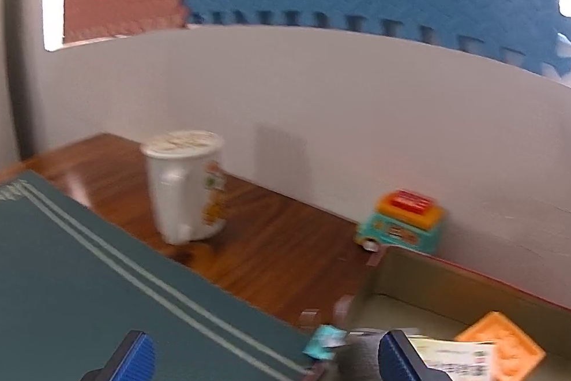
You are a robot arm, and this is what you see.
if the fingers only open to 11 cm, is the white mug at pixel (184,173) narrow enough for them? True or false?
True.
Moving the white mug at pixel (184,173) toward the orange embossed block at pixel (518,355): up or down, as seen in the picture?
Down.
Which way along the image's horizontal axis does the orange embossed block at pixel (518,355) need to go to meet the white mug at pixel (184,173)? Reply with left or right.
Left.
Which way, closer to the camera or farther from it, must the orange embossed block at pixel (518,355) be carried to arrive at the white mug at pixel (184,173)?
Farther.
